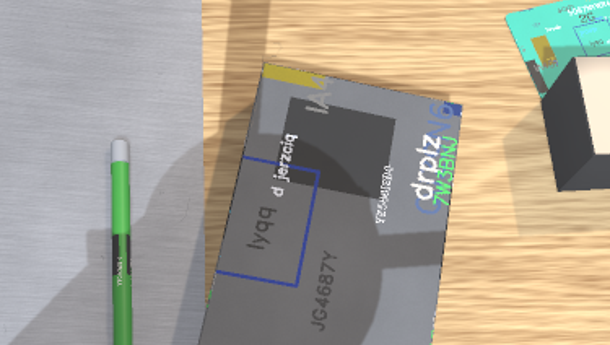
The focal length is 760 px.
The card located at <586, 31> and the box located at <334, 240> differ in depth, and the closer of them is the box.
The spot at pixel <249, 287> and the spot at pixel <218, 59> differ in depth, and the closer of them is the spot at pixel <249, 287>.
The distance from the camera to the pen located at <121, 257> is 13.4 inches.
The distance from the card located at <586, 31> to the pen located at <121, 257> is 10.5 inches.
